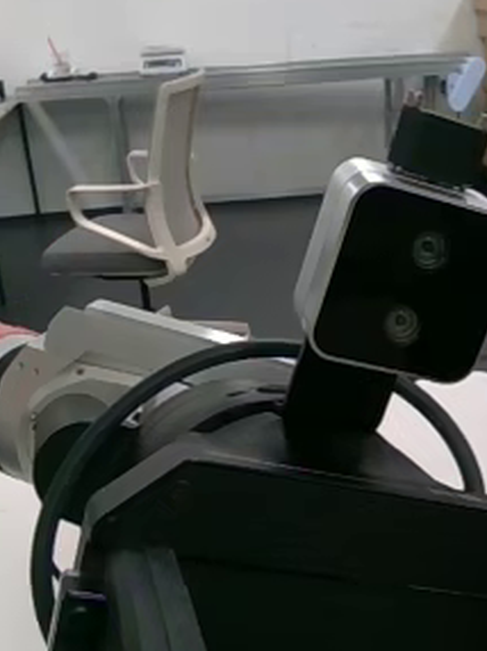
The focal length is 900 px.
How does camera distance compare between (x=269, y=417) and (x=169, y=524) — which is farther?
(x=269, y=417)

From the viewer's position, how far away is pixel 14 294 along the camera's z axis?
152.03 inches

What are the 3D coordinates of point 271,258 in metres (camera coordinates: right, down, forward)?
(0.138, -0.309, 4.180)

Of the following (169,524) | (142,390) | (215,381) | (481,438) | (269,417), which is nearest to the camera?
(169,524)

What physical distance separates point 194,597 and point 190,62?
4.830 meters

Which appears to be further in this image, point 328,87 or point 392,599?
point 328,87

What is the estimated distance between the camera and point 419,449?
3.168ft

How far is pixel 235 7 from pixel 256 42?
0.640ft

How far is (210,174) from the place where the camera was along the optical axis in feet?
16.493

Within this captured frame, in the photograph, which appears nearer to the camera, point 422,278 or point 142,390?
point 422,278

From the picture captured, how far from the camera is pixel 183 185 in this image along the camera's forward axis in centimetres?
284.3

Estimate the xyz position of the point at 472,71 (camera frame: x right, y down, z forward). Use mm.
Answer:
(1226, -1361, 4749)

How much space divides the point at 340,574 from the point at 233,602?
0.073ft

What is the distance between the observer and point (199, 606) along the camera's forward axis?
0.567 feet

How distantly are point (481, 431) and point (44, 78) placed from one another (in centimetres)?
411.0

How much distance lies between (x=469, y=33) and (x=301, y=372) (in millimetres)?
5030

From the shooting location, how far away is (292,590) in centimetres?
17.6

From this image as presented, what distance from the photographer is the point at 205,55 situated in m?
4.780

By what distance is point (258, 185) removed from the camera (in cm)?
505.7

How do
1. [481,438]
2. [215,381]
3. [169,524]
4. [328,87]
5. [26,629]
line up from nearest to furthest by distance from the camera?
[169,524] < [215,381] < [26,629] < [481,438] < [328,87]

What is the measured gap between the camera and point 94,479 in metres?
0.287

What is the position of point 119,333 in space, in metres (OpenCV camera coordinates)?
(-0.048, 0.003, 0.358)

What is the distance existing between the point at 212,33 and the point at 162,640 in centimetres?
488.0
